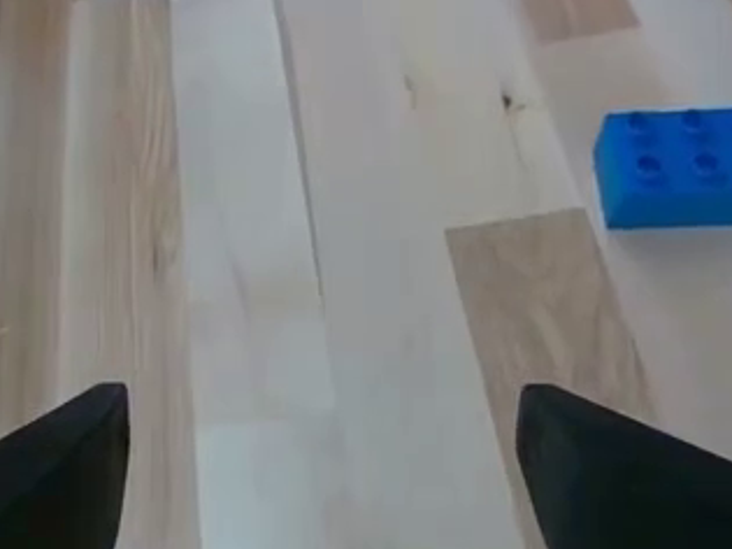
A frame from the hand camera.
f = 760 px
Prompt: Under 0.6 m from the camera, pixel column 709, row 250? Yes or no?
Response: yes

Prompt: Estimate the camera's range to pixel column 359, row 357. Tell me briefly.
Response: 0.234 m, roughly.

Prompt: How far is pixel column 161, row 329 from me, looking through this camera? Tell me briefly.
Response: About 0.239 m.

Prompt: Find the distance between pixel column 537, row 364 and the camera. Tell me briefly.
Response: It's 0.233 m away.

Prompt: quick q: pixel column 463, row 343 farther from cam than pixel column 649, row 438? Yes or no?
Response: yes

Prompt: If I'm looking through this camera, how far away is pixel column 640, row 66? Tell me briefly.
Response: That's 0.290 m.

